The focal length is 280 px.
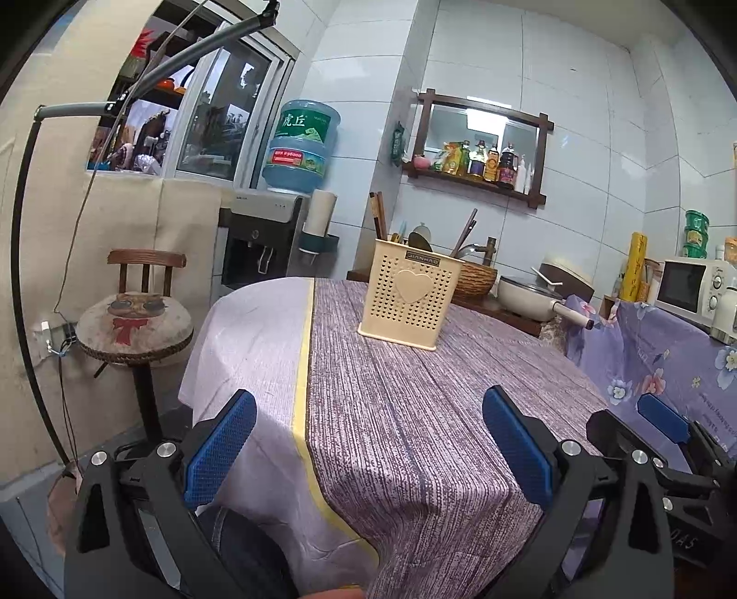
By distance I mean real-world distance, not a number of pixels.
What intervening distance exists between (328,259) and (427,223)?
0.577m

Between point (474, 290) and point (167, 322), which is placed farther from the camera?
point (474, 290)

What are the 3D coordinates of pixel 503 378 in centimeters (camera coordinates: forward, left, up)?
(39.4, -20.8, -10.8)

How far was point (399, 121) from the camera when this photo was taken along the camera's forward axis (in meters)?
1.139

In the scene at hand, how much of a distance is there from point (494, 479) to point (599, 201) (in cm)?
161.8

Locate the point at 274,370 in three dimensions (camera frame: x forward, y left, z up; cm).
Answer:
(28.6, 10.2, -6.6)

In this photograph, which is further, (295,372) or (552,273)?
(552,273)

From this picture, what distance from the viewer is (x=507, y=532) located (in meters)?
0.174

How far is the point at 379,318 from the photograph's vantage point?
44.4 cm

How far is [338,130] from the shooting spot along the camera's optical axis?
107.4 cm

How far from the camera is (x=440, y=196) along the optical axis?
4.485 ft

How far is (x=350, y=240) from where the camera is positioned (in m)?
1.155

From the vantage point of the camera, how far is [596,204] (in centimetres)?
107.8

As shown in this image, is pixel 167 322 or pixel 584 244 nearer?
pixel 167 322

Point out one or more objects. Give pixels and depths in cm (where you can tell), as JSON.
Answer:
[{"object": "water jug", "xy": [301, 148]}, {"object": "chair", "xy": [136, 318], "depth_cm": 48.0}]

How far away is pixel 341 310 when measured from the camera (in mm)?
550

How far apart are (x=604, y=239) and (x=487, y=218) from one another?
70.0 cm

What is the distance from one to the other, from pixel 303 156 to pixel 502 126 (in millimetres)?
1082
